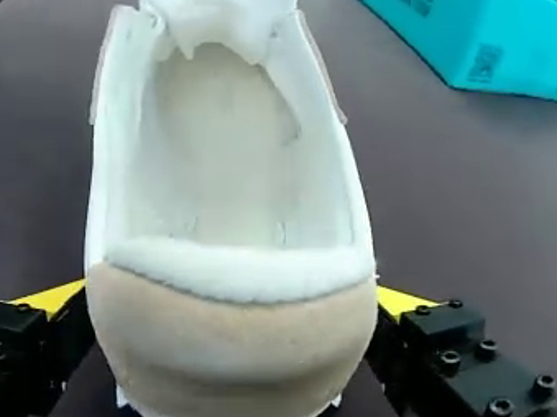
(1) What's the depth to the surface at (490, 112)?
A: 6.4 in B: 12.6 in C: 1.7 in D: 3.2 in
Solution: B
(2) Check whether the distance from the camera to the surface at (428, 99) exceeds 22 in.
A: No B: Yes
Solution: A
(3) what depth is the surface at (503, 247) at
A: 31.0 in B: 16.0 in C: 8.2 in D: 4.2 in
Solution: C
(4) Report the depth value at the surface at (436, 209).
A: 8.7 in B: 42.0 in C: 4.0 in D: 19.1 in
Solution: A
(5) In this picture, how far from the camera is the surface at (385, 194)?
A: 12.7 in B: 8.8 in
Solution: B
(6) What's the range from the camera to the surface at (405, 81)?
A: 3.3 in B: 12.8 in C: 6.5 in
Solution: B
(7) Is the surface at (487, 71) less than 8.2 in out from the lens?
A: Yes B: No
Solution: B
